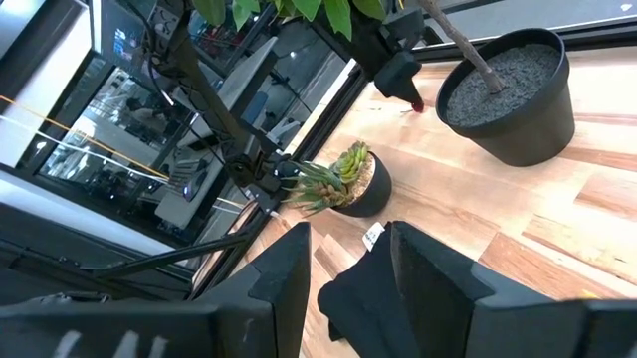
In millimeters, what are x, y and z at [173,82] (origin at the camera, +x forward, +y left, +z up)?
(557, 262, 169)

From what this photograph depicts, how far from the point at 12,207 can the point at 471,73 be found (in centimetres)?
372.6

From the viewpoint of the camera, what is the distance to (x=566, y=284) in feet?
0.864

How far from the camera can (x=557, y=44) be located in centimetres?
28.3

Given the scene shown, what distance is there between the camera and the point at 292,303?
7.4 cm

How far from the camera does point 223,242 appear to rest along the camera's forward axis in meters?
0.716

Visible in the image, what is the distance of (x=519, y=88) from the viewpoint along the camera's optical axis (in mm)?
304

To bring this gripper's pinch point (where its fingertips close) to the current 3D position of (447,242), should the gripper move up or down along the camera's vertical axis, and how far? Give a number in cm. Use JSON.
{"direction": "down", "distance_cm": 5.3}

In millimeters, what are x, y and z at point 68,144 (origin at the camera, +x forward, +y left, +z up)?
(3040, 2443, 330)

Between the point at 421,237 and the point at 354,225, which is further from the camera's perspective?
the point at 354,225

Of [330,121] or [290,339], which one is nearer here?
[290,339]

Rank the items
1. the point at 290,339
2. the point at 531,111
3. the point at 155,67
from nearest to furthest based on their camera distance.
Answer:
1. the point at 290,339
2. the point at 531,111
3. the point at 155,67

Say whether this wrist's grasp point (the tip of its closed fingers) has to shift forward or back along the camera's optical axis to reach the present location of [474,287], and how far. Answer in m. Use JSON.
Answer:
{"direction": "back", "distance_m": 0.047}

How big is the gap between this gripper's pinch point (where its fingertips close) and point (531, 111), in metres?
0.246

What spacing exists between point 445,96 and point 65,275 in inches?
28.26

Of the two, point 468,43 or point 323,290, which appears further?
point 323,290

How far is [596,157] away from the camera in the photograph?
0.300m

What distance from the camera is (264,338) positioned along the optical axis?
0.055 metres

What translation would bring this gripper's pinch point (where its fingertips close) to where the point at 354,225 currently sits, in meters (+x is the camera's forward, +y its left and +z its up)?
(0.394, -0.036, -0.053)

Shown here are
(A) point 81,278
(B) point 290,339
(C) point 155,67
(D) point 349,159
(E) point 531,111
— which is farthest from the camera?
(A) point 81,278

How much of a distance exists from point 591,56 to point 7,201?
3.854 meters

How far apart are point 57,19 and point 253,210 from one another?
3.274 meters

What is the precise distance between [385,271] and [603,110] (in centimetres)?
28.2

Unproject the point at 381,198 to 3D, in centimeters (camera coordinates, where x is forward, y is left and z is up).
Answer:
(46.2, -8.1, -2.7)

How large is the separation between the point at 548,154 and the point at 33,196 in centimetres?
380.6

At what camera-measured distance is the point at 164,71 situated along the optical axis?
0.536 metres

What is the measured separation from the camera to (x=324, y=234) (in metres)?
0.548
